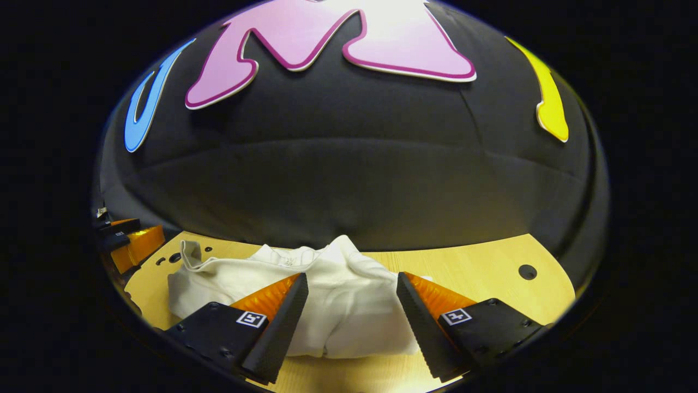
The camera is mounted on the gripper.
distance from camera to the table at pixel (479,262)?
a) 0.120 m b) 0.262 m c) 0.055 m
b) 0.262 m
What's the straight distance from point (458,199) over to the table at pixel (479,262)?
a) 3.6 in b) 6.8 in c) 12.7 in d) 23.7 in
b) 6.8 in
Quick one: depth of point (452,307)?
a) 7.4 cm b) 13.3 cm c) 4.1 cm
a) 7.4 cm
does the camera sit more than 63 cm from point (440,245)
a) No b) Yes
a) No
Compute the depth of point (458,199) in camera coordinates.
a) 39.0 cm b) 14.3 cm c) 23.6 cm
c) 23.6 cm
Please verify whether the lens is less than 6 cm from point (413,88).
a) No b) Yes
a) No
